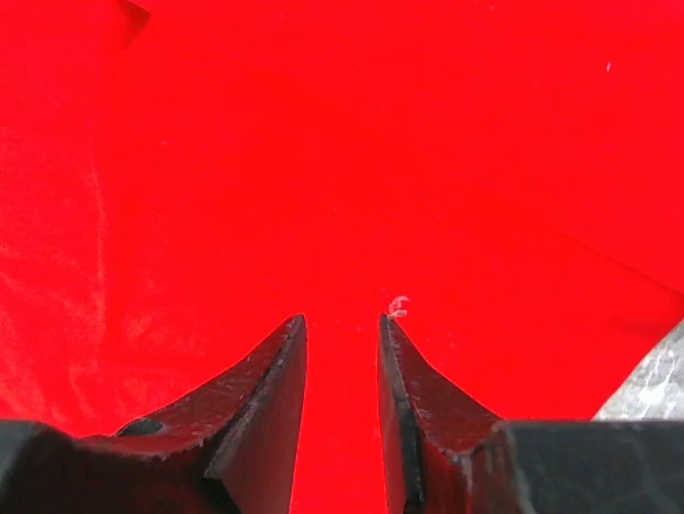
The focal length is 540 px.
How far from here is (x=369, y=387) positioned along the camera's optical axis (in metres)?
0.246

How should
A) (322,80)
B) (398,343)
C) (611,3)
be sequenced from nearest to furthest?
(398,343) → (611,3) → (322,80)

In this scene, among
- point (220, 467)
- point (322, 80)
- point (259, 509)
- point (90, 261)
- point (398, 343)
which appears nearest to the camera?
point (220, 467)

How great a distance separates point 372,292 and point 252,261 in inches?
2.32

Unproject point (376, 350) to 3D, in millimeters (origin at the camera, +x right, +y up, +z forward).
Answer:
(16, -42, 243)

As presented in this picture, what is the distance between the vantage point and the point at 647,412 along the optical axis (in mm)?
213

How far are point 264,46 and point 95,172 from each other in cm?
11.0

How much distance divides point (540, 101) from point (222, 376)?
0.536ft

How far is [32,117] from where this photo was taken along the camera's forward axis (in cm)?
27.7

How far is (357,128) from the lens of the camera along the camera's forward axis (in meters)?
0.229

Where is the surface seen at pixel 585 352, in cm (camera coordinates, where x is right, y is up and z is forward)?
(9.9, -3.9, 21.6)

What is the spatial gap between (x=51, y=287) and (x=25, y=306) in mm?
23

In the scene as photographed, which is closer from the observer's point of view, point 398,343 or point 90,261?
point 398,343

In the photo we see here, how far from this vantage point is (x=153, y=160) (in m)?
0.261

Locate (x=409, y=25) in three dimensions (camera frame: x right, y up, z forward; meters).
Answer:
(0.027, 0.091, 0.213)

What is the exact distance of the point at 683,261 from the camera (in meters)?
0.196

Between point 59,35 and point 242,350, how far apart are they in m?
0.174

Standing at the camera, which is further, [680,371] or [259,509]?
[680,371]

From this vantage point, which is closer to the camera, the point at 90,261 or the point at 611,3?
the point at 611,3

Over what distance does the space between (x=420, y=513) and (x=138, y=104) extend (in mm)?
249

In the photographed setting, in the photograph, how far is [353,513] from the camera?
0.259 metres

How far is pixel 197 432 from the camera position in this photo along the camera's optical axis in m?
0.073

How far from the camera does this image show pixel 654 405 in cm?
21.2
